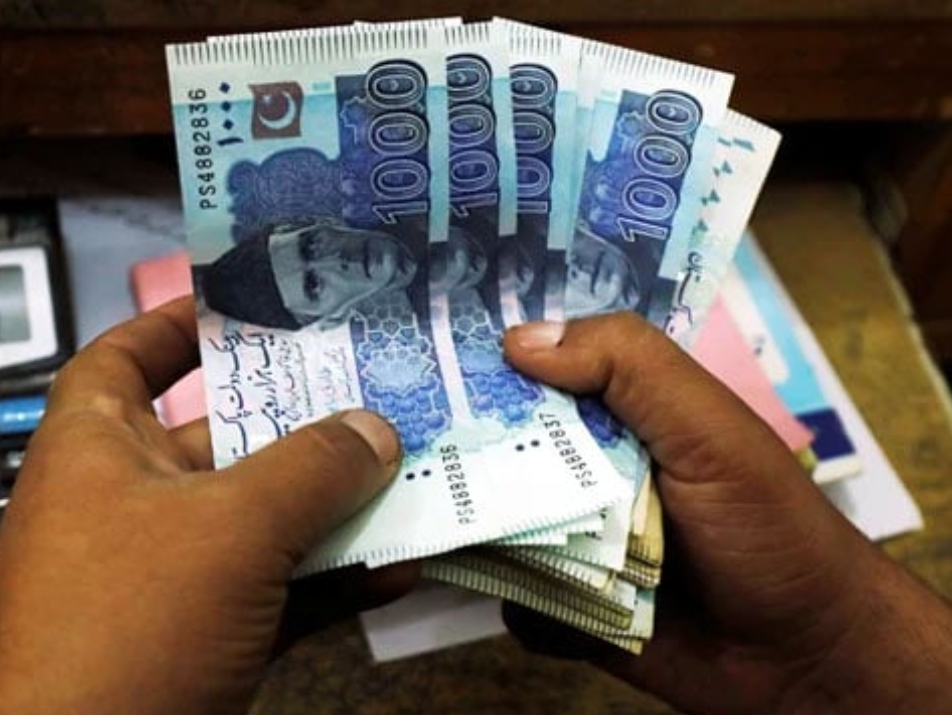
depth at the 1000 rupee note at 349,282 (centimeters): 55.8
lens-to-spot at 596,230 distance (centimeters): 57.1
camera range to the spot at 709,427 (centimeters): 54.3
